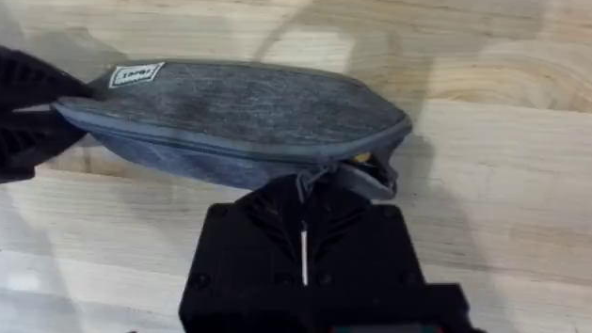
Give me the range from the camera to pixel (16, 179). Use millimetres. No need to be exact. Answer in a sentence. I'd estimate 224 mm.
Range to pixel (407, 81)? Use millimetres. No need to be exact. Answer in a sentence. It's about 251 mm away.
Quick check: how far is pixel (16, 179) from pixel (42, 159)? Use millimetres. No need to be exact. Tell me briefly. About 21 mm.
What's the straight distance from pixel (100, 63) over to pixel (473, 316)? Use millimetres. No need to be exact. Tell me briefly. Best guess: 378 mm.
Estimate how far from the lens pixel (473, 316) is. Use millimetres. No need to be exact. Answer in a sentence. Its depth is about 297 mm.
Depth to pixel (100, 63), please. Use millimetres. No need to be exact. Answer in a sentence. The camera is 278 mm from pixel (100, 63).
